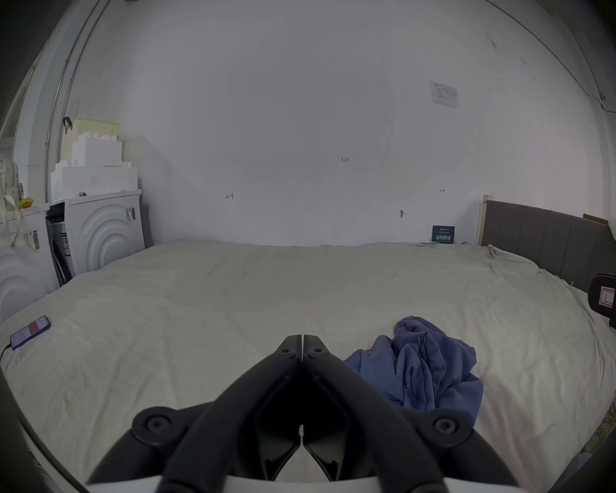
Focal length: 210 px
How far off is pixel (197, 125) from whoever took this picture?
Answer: about 101.5 centimeters
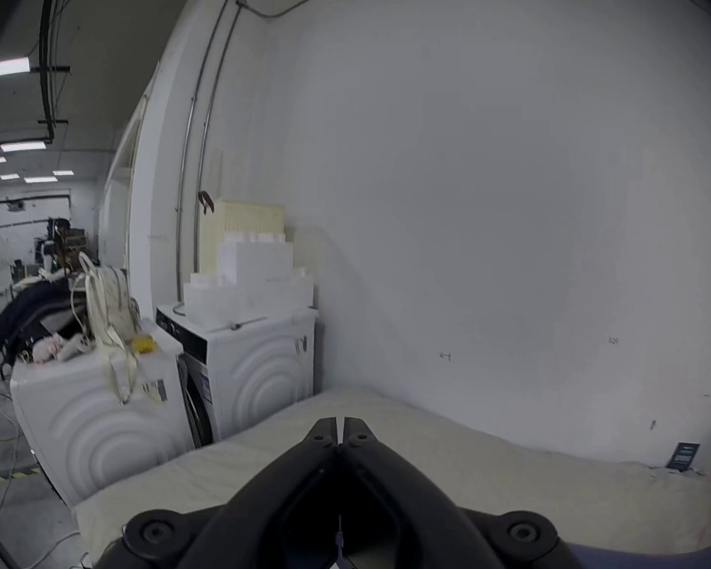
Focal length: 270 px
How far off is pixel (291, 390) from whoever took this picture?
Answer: about 113.7 centimeters
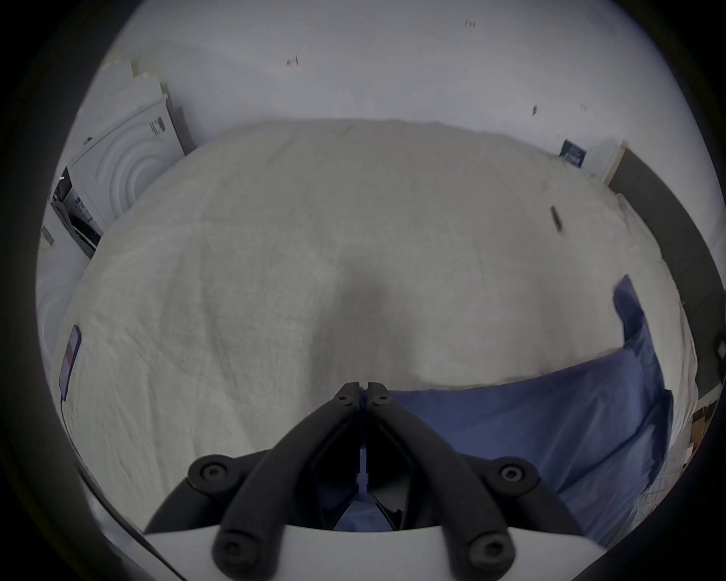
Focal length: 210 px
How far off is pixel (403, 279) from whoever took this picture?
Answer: about 21.1 centimeters
